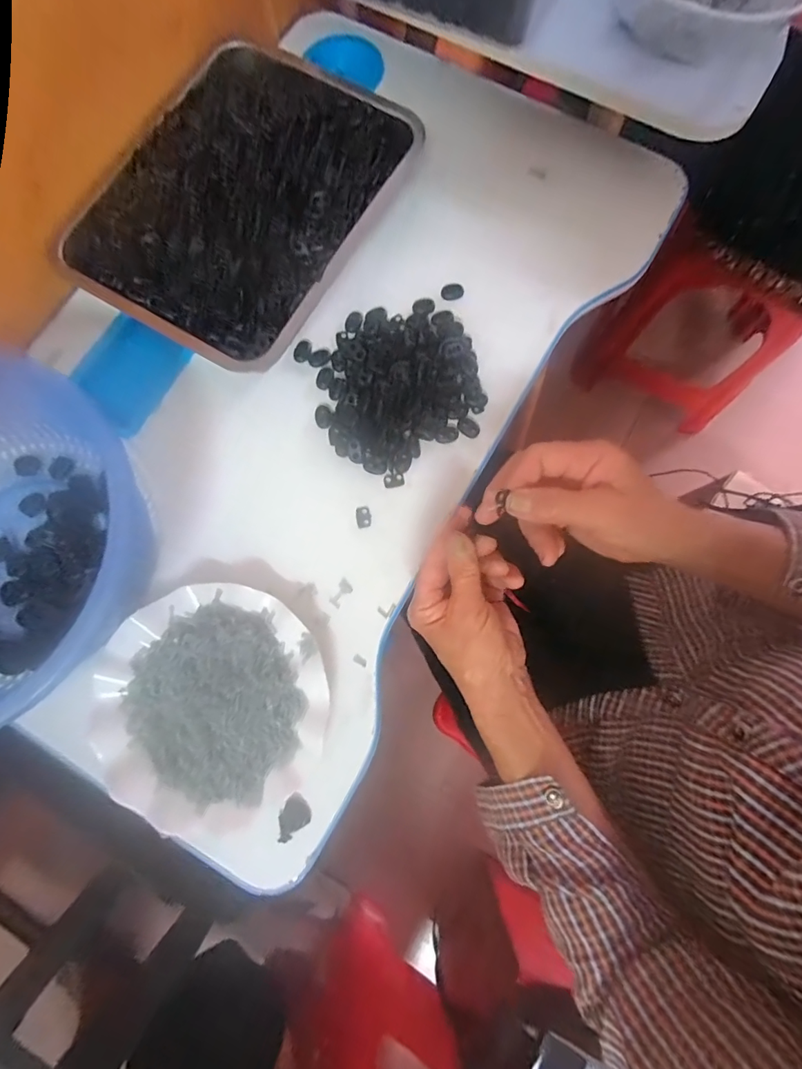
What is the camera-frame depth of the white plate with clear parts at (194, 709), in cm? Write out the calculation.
Edges: (216, 584), (216, 834)
True span parallel to the image plane: about 20.1 cm
Span in the image = 834 - 584 = 250 px
Focal length: about 460 px
Depth = focal length * true span / span in the image = 460 * 20.1 / 250 = 37.0 cm
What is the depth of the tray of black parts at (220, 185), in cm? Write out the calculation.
Edges: (332, 76), (152, 328)
True span parallel to the image plane: about 28.4 cm
Span in the image = sqrt((332 - 152)^2 + (328 - 76)^2) = 310 px
Depth = focal length * true span / span in the image = 460 * 28.4 / 310 = 42.1 cm
